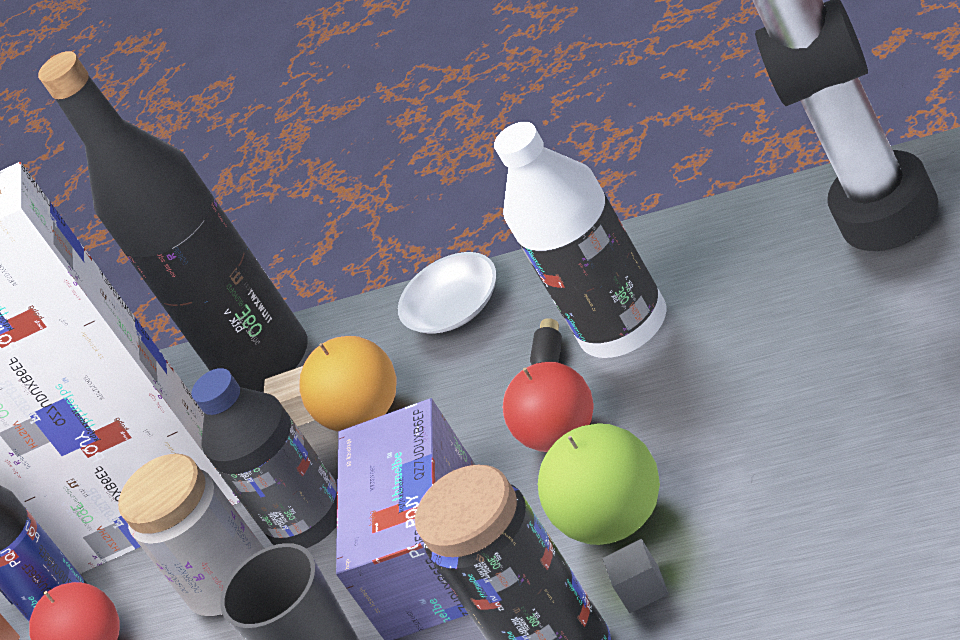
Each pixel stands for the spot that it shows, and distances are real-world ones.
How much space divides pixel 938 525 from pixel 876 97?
179.8cm

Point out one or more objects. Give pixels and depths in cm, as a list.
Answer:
- plug [546, 342]: 194.3 cm
- box [78, 384]: 191.2 cm

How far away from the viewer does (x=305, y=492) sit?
6.257ft

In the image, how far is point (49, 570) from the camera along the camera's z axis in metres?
1.95

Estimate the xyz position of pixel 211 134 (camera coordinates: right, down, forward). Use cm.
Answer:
(-38.8, -26.8, 403.8)

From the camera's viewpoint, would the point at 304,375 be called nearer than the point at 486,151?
Yes

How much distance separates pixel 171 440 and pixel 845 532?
500 millimetres

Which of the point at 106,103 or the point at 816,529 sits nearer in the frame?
the point at 816,529

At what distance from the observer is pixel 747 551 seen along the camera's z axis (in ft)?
5.73

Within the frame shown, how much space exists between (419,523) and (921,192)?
1.446ft

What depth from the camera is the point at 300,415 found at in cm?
202.3

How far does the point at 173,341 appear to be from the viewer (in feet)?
12.21

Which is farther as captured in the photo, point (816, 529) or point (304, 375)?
point (304, 375)

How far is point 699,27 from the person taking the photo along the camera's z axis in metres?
3.70

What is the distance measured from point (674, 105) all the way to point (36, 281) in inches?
72.70

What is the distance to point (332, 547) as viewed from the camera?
1.92 m

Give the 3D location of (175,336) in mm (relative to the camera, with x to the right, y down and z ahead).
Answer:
(-406, 22, 3727)

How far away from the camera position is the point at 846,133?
6.007ft
